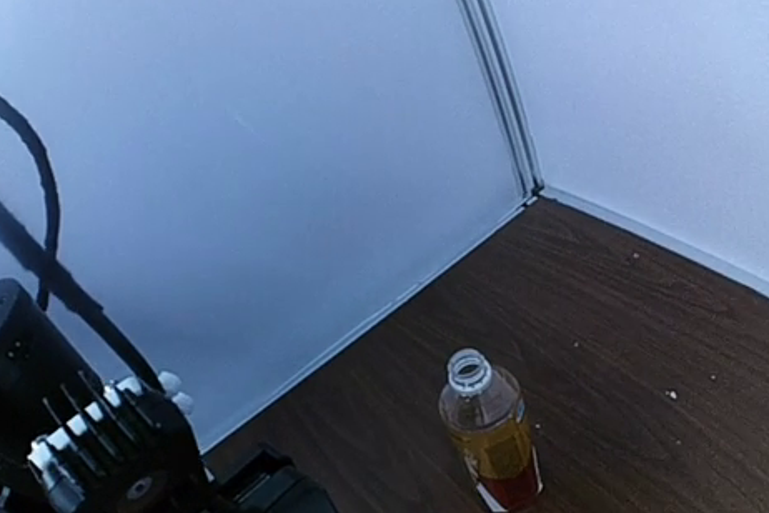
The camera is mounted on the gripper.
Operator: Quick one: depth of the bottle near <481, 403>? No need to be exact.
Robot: Approx. 0.40 m.
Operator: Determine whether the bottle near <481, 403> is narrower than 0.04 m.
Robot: No.
